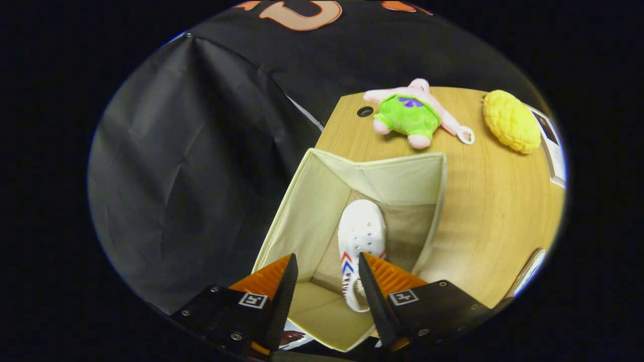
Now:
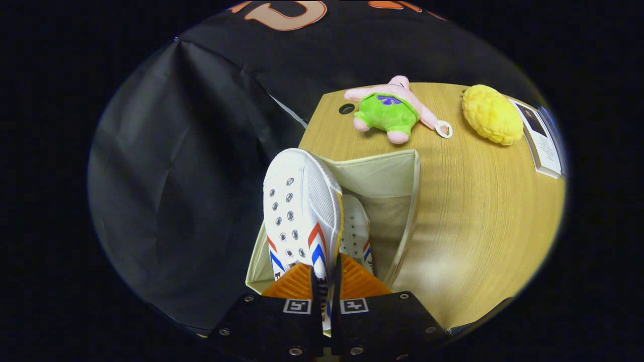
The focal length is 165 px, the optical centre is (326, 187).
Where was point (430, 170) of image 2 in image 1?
[452, 177]
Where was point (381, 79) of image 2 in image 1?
[398, 82]
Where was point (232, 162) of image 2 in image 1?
[245, 161]
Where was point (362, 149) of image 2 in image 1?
[381, 153]
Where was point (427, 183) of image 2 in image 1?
[448, 190]
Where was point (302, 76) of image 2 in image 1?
[320, 76]
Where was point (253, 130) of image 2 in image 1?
[268, 130]
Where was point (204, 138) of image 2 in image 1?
[217, 135]
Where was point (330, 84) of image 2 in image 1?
[347, 86]
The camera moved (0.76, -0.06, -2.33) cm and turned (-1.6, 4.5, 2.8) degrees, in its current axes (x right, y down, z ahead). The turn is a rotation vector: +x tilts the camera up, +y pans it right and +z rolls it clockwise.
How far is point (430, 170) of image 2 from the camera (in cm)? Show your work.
Match in image 1: (452, 177)
Lens distortion: too large to triangulate
Depth by eye ≈ 31.9 cm
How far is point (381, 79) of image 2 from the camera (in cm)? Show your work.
Match in image 1: (398, 82)
Lens distortion: too large to triangulate
Depth by eye ≈ 53.3 cm
